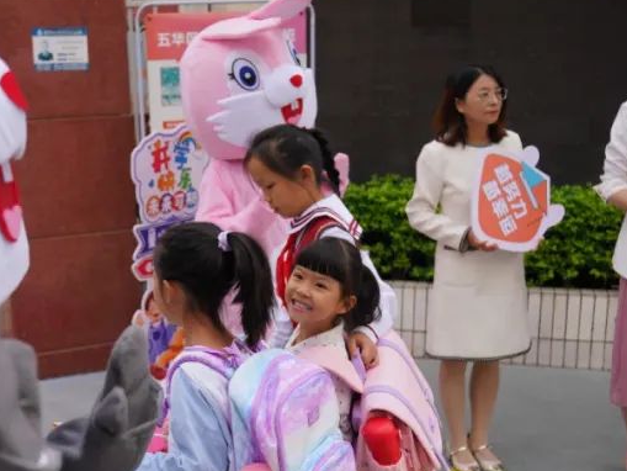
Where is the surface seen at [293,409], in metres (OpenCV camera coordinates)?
(-0.04, 0.39, 2.07)

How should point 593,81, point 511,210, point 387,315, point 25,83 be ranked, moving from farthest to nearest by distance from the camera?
1. point 593,81
2. point 25,83
3. point 511,210
4. point 387,315

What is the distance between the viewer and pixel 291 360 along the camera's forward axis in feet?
7.02

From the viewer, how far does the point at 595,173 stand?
6.92 m

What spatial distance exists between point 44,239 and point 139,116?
93cm

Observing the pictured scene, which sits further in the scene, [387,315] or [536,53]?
[536,53]

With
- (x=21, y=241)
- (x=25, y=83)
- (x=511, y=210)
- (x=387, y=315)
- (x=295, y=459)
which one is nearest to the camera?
(x=21, y=241)

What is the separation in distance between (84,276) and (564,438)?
2871 millimetres

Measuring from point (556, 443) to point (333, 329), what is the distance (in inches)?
102

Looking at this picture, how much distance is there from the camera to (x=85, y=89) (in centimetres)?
548

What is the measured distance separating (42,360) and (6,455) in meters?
4.78

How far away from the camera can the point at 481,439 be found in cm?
440

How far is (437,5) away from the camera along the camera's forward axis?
7.01 m

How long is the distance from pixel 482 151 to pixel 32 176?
8.76 feet

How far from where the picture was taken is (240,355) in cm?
224

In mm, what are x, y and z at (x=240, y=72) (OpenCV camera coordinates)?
(-318, -704, 4093)

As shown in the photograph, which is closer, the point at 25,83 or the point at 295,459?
the point at 295,459

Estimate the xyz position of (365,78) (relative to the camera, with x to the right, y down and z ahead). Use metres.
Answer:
(0.37, -1.17, 7.18)

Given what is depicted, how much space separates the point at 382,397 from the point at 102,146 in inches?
142

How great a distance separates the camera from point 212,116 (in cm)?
405

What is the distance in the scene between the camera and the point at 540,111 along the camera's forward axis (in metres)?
6.94

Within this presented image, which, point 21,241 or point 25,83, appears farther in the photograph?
point 25,83

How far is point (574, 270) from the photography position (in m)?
5.78
